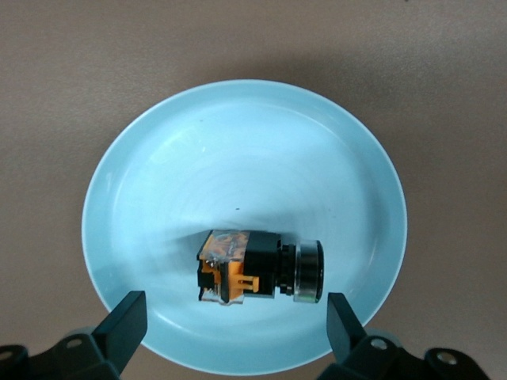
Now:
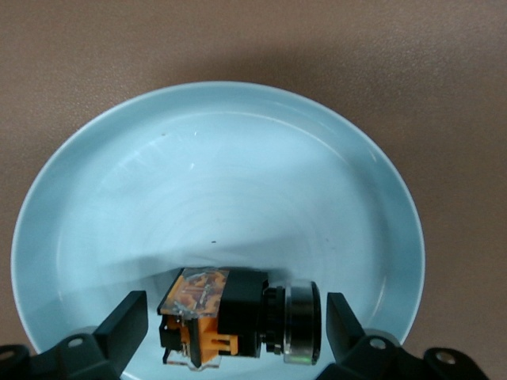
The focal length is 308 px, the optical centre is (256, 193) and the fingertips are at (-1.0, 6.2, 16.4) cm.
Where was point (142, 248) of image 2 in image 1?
[179, 213]
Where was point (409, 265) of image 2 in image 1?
[395, 233]
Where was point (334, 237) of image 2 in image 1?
[335, 207]
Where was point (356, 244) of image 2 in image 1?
[352, 213]
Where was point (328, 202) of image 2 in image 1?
[331, 178]
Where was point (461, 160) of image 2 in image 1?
[440, 147]
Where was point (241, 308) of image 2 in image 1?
[261, 257]
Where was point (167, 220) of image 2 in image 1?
[201, 190]
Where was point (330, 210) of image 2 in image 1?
[333, 185]
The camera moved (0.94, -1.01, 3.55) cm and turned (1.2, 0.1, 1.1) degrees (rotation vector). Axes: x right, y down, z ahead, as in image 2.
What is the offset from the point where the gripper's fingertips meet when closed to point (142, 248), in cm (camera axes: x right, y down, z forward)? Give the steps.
Same point in image 1: (179, 213)
Lens distortion: small
With the camera's turn undone = (179, 213) rotated by (-1.2, -0.1, -1.1) degrees = (179, 221)
Shift in x = 179 - 142 = 37 px
Pixels from centre = 179 - 256 = -77 px
Depth = (focal length * move right - pixels from centre * move ahead) / shift = (308 * 0.94 - (-77) * 3.55) / 37 = (289.52 - (-273.35)) / 37 = 562.87 / 37 = 15.2 cm
Right of the camera = (x - centre x) * depth / focal length = (142 - 256) * 15.2 / 308 = -5.6 cm
Down from the camera = (y - centre y) * depth / focal length = (248 - 193) * 15.2 / 308 = 2.7 cm
Offset = (right, down, depth) - fingertips = (-5.6, 2.7, 15.2) - (-1.0, 6.2, 16.4) = (-4.6, -3.5, -1.2) cm
Between the fingers? no
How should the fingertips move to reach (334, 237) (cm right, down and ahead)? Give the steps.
Same point in image 1: (335, 207)
Lens distortion: small
With the camera's turn undone = (335, 207) rotated by (-1.2, -0.1, -1.1) degrees = (335, 212)
Shift in y = 212 - 237 = -25 px
Pixels from centre = 212 - 193 = 19 px
Depth = (focal length * move down - pixels from centre * move ahead) / shift = (308 * (-1.01) - 19 * 3.55) / (-25) = (-311.08 - 67.45) / (-25) = -378.53 / (-25) = 15.1 cm
Right of the camera = (x - centre x) * depth / focal length = (334 - 256) * 15.1 / 308 = 3.8 cm
Down from the camera = (y - centre y) * depth / focal length = (237 - 193) * 15.1 / 308 = 2.2 cm
Offset = (right, down, depth) - fingertips = (3.8, 2.2, 15.1) - (-1.0, 6.2, 16.4) = (4.8, -4.0, -1.3) cm
Between the fingers? no
